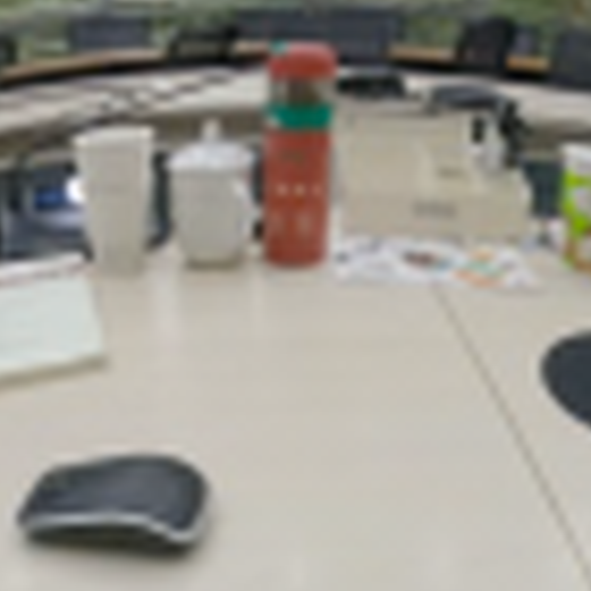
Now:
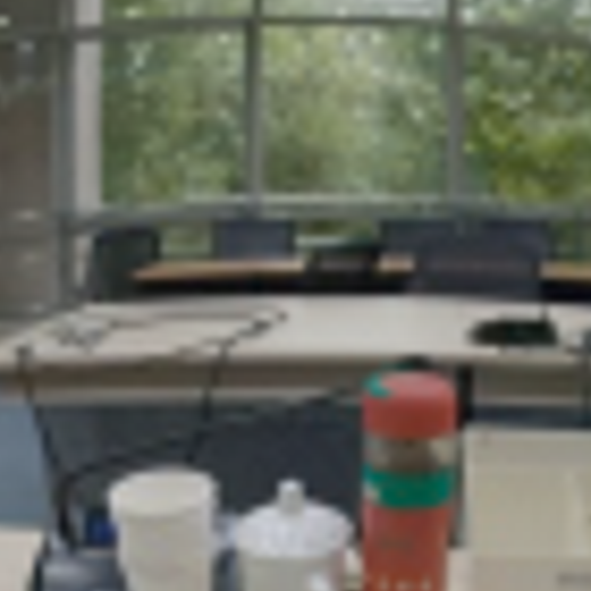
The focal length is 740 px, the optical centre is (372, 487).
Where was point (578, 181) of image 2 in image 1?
out of view
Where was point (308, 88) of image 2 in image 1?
out of view
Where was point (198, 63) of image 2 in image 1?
out of view
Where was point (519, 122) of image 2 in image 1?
out of view
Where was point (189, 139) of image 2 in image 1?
out of view
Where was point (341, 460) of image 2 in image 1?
hidden
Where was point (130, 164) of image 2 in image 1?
out of view
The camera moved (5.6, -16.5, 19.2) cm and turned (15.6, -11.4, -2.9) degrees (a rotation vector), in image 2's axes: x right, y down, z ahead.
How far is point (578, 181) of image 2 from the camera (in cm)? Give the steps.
Same point in image 1: out of view, so can't triangulate
Depth by eye ≈ 505.2 cm
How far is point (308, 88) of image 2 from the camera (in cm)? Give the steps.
Same point in image 1: out of view, so can't triangulate
Depth by eye ≈ 470.1 cm
